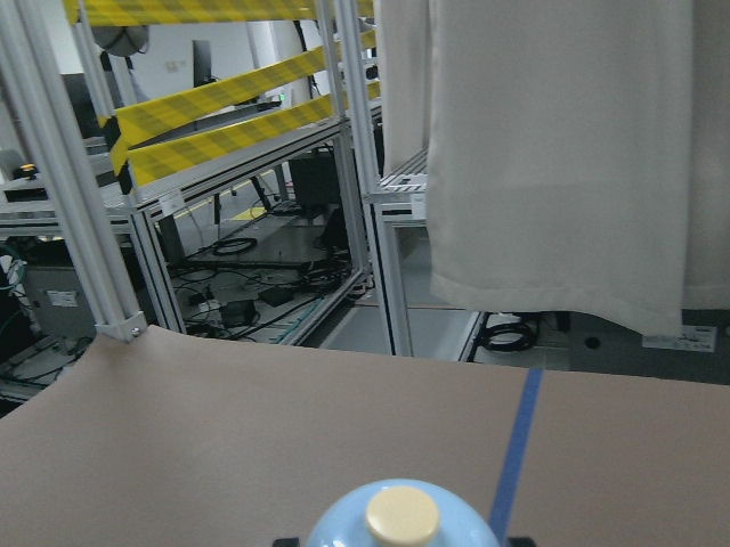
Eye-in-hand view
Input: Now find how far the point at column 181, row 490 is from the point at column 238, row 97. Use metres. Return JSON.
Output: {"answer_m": 1.5}
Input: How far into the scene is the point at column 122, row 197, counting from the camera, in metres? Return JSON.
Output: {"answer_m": 1.3}
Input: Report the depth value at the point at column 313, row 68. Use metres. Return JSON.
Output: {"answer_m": 2.1}
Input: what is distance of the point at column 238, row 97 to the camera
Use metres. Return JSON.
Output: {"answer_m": 1.7}
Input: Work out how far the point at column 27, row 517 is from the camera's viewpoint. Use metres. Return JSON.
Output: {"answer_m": 0.3}
